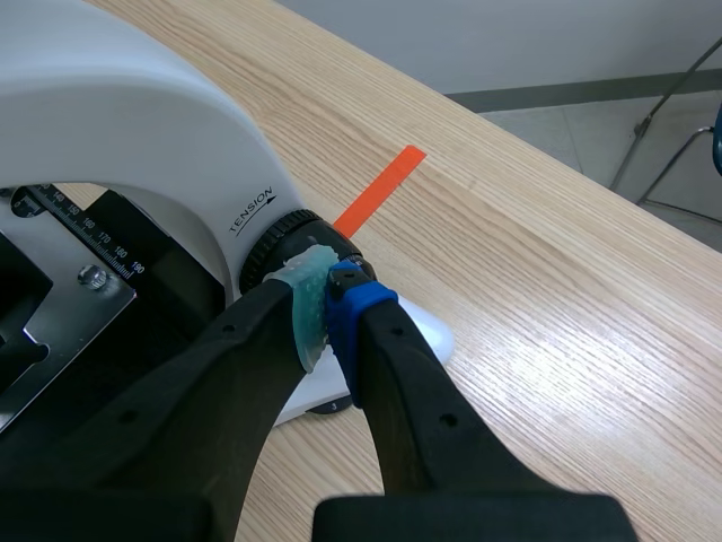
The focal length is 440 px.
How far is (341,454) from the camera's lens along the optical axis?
1.019 feet

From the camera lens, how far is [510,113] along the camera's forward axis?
143.4cm

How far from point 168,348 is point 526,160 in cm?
35.4

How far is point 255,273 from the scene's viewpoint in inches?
8.24

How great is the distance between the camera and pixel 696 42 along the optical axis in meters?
1.16

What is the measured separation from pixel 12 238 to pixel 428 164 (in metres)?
0.32

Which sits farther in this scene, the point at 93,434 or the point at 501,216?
the point at 501,216

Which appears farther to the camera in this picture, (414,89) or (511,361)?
(414,89)

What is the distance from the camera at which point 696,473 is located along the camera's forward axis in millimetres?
295

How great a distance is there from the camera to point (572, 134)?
4.571 feet

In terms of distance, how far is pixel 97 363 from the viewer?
0.501ft

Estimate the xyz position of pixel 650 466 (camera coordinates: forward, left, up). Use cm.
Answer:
(29.9, -19.4, -13.6)

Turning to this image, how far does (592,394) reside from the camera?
0.32 m

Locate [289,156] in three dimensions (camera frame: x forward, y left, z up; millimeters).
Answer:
(421, 75, 107)

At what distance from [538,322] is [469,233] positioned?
9.3 centimetres

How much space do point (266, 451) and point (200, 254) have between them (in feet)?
0.59

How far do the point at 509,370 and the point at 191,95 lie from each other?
282 millimetres

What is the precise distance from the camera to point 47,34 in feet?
0.38

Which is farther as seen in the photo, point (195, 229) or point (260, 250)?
point (260, 250)

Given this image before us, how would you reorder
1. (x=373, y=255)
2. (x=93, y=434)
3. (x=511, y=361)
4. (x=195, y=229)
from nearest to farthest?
(x=93, y=434), (x=195, y=229), (x=511, y=361), (x=373, y=255)

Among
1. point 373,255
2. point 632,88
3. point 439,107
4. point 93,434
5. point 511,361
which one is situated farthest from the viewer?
point 632,88

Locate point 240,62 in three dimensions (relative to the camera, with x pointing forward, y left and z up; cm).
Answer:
(47.5, 13.8, 22.3)

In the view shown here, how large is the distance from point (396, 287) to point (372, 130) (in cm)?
16.5
